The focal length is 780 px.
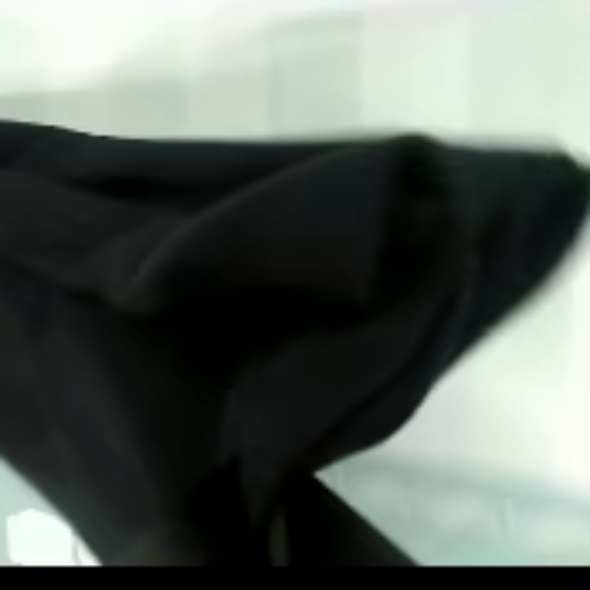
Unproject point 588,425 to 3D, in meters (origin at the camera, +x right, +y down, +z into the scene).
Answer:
(0.103, 0.046, 0.277)

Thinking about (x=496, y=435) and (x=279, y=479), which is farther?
(x=496, y=435)

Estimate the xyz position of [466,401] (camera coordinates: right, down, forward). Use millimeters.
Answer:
(65, 41, 298)

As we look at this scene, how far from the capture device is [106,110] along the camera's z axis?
1.159 feet

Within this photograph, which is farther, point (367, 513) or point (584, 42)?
point (367, 513)

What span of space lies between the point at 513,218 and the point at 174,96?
15.3 cm

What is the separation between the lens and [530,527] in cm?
29.5

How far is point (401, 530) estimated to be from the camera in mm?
322

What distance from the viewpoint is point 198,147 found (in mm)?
325

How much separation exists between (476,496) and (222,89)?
0.192 m

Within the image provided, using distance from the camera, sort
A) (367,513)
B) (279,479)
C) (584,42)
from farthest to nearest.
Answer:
(367,513) → (584,42) → (279,479)

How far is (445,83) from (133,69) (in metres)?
0.142

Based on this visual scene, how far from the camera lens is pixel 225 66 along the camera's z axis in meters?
0.317

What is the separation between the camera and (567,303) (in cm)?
27.1

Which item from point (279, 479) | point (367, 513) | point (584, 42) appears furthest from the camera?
point (367, 513)

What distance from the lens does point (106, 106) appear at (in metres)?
0.353

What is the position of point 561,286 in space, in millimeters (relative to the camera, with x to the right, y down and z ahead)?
(90, -3, 271)

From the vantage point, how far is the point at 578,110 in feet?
0.837

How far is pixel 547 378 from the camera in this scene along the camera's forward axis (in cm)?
28.0

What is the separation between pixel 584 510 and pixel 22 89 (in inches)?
12.23

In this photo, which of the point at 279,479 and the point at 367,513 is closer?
the point at 279,479

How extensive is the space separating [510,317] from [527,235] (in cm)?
3.1

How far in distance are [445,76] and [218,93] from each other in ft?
0.316
